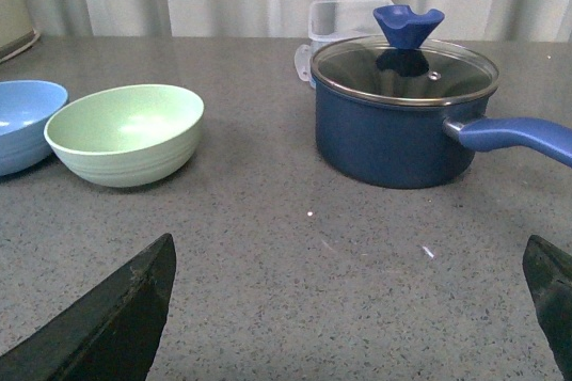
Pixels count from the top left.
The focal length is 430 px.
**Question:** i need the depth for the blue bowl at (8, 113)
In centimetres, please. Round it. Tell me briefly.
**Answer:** Its depth is about 46 cm.

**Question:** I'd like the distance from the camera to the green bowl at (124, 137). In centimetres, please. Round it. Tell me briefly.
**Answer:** The depth is 44 cm.

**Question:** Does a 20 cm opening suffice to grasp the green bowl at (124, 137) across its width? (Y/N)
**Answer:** Y.

